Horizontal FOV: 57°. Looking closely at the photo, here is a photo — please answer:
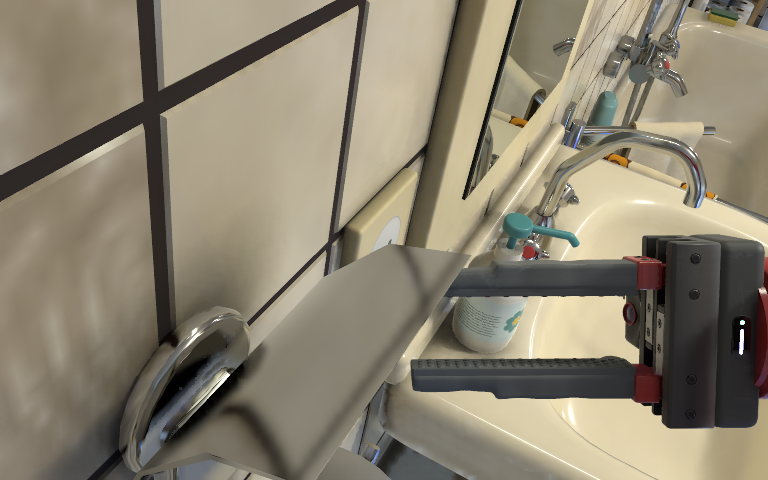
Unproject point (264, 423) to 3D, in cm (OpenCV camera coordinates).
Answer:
(-3.6, 5.6, 21.5)

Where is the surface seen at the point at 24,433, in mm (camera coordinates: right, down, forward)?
(-117, 63, 231)

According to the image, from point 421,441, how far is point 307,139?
17.73 inches

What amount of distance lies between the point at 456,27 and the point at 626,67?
1.783m

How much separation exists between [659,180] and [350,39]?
2.756 ft

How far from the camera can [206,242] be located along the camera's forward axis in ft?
0.940

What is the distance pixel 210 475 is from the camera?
1.115 feet

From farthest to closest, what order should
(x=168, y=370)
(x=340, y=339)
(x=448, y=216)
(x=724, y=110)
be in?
(x=724, y=110)
(x=448, y=216)
(x=168, y=370)
(x=340, y=339)

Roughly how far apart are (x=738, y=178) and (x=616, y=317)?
179.3 centimetres

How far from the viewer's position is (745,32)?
2499mm

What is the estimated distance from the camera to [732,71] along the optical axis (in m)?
2.535

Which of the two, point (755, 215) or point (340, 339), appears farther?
point (755, 215)

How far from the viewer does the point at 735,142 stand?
260.0 cm

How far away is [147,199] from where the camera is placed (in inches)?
9.39

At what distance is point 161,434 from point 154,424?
0.011 m

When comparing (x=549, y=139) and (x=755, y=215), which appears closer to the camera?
(x=549, y=139)

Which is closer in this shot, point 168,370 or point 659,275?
point 168,370

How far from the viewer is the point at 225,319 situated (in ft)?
1.003

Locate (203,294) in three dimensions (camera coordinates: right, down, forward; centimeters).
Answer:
(-7.7, 2.3, 30.2)

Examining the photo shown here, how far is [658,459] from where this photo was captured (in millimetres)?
816

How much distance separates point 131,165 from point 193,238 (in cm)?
5.8

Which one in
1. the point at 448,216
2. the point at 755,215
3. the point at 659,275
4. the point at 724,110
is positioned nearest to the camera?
the point at 659,275

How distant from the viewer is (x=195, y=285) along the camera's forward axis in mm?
293
